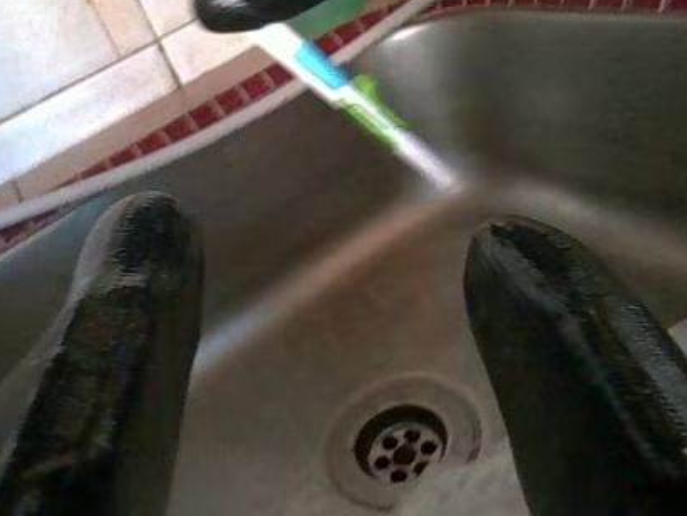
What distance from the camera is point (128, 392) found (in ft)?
0.198

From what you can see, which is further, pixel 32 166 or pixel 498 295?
pixel 32 166

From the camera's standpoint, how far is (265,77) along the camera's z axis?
0.440 m

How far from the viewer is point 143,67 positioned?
0.468 meters

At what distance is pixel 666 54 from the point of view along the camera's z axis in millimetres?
344

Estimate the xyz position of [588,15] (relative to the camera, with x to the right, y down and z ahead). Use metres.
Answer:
(0.133, -0.132, 0.369)

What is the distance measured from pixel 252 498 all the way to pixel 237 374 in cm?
9.2

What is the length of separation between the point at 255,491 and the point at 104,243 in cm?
33.0

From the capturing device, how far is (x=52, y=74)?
43.9cm

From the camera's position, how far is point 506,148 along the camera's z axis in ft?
1.549

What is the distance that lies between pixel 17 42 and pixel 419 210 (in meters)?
0.300

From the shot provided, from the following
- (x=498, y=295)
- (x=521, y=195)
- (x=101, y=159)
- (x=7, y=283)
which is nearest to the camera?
(x=498, y=295)

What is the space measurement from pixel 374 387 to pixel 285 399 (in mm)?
56

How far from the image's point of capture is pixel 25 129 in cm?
44.0

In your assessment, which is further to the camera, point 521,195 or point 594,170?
point 521,195

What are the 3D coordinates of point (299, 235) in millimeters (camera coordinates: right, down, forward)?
(-31, -16, 468)

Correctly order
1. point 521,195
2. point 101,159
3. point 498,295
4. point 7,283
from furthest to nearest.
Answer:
point 521,195 → point 101,159 → point 7,283 → point 498,295

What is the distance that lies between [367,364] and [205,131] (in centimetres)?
17.8

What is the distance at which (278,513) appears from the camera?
369 millimetres

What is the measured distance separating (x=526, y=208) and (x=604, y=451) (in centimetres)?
42.4

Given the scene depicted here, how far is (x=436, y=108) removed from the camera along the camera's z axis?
47.3cm

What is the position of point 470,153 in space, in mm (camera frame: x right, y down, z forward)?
(90, -76, 490)
